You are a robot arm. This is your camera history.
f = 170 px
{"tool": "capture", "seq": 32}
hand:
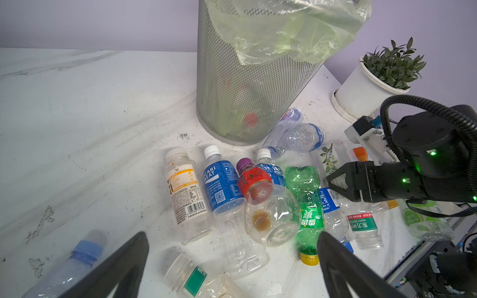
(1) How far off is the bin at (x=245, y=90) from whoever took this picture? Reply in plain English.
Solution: The depth is 273 millimeters.
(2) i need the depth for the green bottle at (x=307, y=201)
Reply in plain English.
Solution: It's 281 millimeters away.
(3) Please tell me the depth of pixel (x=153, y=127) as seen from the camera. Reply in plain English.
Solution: The camera is 377 millimeters from pixel (x=153, y=127).
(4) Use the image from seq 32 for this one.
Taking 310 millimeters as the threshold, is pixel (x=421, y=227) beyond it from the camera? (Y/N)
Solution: Y
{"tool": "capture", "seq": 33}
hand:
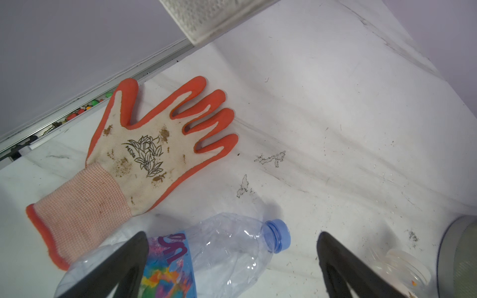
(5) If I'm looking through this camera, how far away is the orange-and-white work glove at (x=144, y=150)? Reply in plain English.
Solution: Estimated at 178 millimeters.
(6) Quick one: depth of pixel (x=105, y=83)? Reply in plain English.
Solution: The depth is 209 millimeters.
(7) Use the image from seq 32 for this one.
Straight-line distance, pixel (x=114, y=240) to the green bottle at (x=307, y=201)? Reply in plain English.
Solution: Around 312 millimeters, point to point.
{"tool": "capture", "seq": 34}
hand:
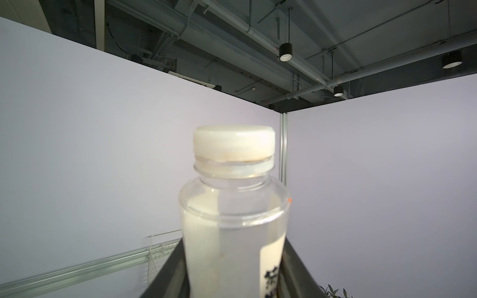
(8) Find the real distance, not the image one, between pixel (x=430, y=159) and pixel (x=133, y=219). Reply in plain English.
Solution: Around 978 millimeters, point to point.
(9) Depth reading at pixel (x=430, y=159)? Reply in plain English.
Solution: Looks like 557 millimeters.
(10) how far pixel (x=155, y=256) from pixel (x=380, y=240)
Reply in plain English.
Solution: My estimate is 818 millimeters.
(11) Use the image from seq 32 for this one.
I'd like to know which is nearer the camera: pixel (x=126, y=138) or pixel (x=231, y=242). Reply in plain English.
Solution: Pixel (x=231, y=242), I think.
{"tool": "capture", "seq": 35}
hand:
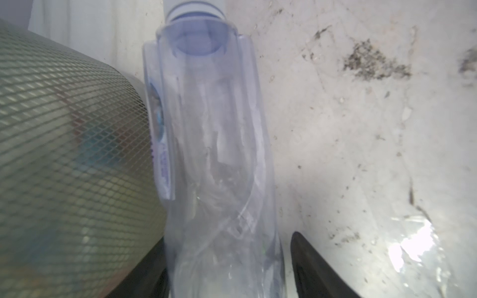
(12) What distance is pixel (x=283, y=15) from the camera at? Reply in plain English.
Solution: Its depth is about 98 millimeters.
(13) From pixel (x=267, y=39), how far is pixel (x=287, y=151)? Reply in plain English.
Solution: It's about 65 millimeters.
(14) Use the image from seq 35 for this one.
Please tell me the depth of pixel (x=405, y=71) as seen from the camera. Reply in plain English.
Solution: About 77 millimeters.
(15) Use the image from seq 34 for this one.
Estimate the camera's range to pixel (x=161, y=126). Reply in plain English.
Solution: Maybe 566 millimeters.
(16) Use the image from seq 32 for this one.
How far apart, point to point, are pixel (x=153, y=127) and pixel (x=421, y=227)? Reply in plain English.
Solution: Around 655 millimeters, point to point.
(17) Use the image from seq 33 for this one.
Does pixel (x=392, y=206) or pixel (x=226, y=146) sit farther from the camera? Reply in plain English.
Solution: That would be pixel (x=392, y=206).
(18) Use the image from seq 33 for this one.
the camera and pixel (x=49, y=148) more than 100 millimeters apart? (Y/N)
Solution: Y
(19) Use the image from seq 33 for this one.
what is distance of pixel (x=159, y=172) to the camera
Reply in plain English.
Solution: Pixel (x=159, y=172) sits about 176 millimeters away.
